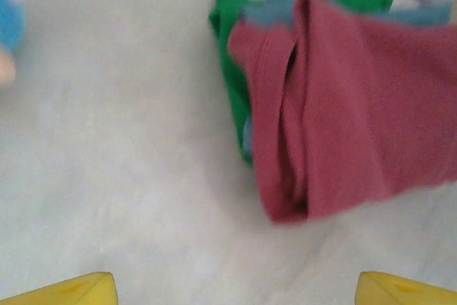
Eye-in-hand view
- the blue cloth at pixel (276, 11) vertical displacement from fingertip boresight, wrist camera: 2.8 inches up
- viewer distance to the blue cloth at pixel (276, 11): 9.8 inches
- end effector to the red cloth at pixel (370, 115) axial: 7.3 inches
